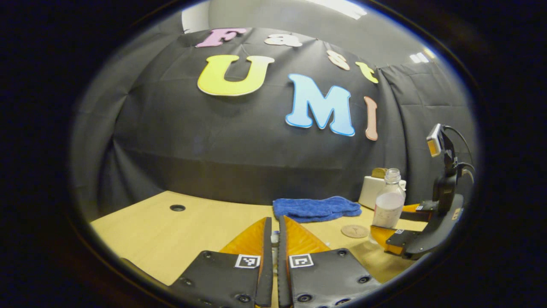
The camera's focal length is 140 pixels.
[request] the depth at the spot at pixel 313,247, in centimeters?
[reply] Approximately 6.7 cm.
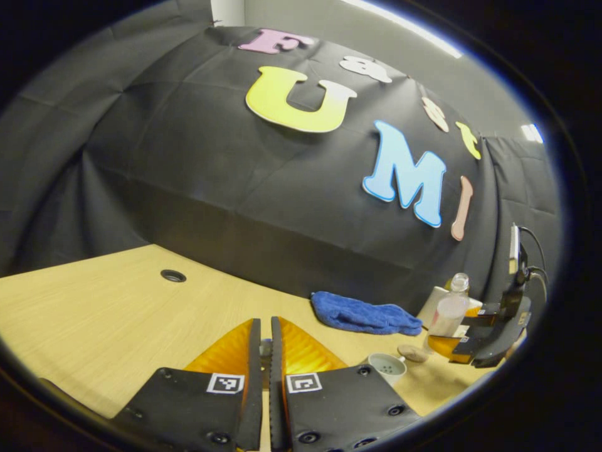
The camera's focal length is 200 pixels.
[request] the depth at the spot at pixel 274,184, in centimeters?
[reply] Approximately 52.2 cm.
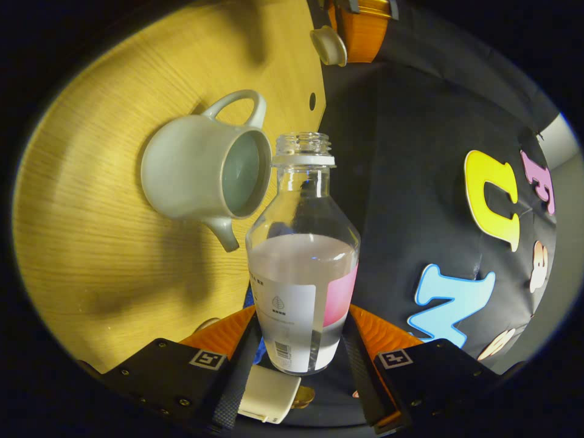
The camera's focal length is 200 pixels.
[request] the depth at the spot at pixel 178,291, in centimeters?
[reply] Approximately 17.6 cm.
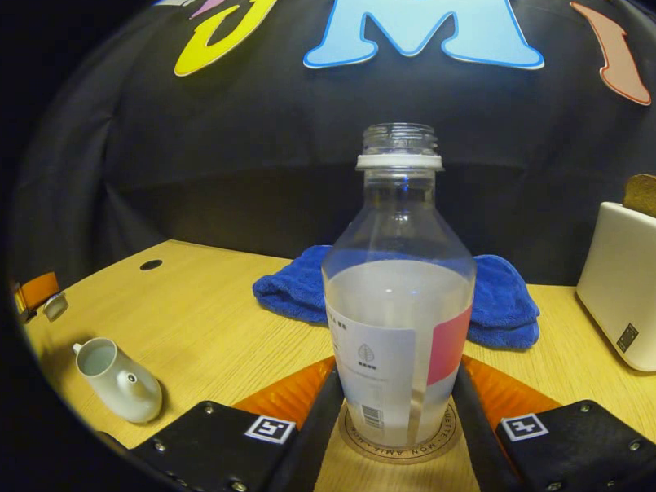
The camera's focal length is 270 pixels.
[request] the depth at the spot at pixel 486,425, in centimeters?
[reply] Approximately 5.4 cm.
